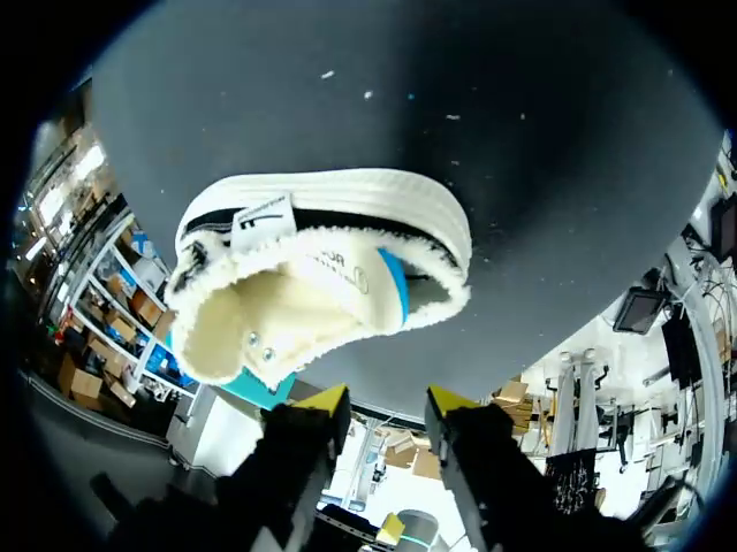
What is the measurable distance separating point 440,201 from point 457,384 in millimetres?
301

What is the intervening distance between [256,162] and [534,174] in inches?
6.42

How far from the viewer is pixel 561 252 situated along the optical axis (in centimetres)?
11.3

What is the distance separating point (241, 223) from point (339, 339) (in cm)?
8.6

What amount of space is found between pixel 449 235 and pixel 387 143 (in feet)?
0.177

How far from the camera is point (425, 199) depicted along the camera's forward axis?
0.102m

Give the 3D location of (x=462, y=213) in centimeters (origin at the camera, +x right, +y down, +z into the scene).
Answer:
(4.1, -4.2, 11.6)

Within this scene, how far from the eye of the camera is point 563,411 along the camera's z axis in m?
1.197

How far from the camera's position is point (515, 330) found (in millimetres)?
187

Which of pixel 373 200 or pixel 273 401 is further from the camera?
pixel 273 401

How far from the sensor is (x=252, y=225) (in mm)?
104

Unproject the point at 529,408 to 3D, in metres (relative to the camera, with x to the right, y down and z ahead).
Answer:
(1.626, 1.286, 2.138)

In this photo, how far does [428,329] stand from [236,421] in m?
3.964

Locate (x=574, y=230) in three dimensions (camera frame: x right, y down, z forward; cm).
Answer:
(10.4, -3.5, 9.9)

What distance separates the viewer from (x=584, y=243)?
101mm

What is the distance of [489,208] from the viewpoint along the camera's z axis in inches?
4.40

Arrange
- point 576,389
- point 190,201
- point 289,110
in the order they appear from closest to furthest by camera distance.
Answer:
1. point 289,110
2. point 190,201
3. point 576,389

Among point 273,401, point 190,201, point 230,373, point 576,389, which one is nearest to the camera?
point 230,373

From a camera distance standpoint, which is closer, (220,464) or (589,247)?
(589,247)

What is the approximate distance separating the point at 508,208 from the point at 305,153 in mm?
114

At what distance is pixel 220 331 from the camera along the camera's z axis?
12.6 centimetres

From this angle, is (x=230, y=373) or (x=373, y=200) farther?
(x=230, y=373)

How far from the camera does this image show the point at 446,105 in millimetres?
76
